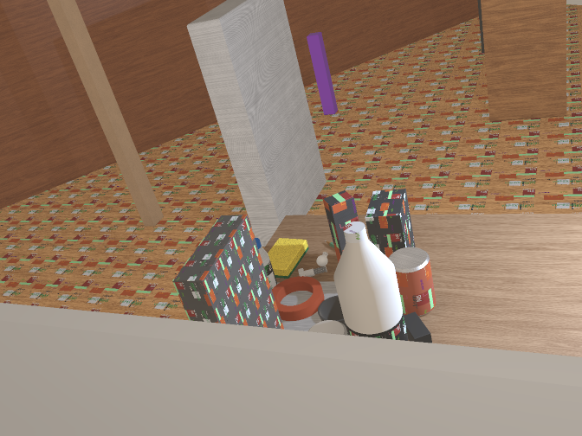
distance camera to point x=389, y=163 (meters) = 2.93
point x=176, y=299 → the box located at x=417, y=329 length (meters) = 1.53
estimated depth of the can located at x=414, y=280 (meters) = 1.03
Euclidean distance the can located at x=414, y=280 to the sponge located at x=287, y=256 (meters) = 0.35
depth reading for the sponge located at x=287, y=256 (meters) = 1.29
